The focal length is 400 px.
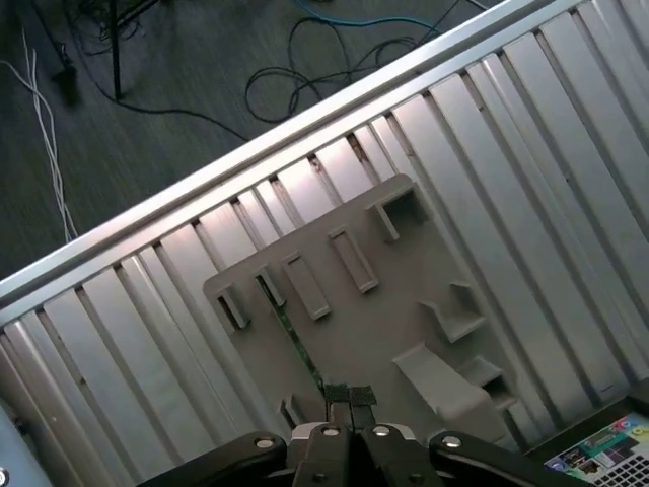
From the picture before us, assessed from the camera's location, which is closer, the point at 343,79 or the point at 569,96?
the point at 569,96

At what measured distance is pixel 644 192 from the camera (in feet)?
1.205

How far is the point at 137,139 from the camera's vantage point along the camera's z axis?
1.176 meters

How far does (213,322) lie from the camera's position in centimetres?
35.8

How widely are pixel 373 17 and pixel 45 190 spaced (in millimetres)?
1107

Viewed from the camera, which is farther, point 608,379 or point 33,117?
point 33,117

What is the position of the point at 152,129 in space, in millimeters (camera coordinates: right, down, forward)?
(-501, -354, 1177)

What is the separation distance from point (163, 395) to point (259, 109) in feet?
3.274

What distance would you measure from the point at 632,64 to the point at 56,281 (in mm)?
560

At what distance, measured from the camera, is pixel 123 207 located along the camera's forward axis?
3.844ft

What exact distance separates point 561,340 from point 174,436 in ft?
1.184

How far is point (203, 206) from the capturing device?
35.8cm

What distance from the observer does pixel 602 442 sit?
1.093 feet

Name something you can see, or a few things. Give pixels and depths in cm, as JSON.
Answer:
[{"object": "grey holder plate", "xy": [390, 316], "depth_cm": 35.4}, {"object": "ribbed metal table", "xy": [527, 152], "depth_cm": 36.6}]

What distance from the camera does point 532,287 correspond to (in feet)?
1.201

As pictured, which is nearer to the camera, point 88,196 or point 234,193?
point 234,193

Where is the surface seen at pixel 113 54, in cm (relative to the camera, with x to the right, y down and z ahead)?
(-58.0, -54.0, 110.0)

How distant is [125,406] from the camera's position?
13.97 inches
